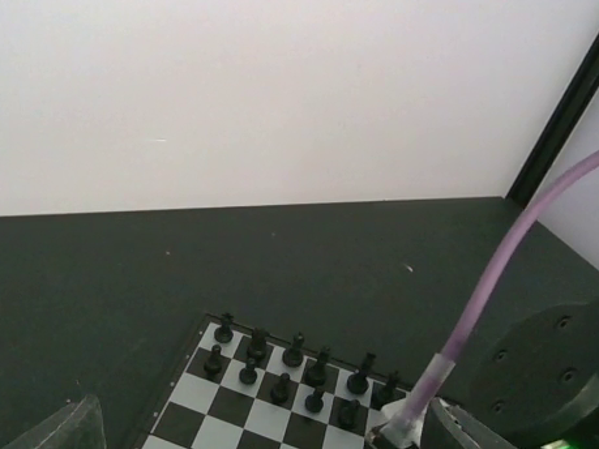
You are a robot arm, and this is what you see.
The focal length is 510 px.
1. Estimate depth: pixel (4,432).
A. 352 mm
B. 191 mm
A. 352 mm
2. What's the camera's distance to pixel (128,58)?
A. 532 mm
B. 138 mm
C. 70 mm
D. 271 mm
A. 532 mm
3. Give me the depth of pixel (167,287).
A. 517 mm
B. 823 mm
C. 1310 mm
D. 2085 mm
A. 517 mm
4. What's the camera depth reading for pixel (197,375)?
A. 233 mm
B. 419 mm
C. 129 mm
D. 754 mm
B. 419 mm
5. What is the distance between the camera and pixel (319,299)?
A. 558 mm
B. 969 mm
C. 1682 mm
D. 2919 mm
A. 558 mm
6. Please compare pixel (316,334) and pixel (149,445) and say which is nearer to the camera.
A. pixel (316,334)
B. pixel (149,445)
B. pixel (149,445)
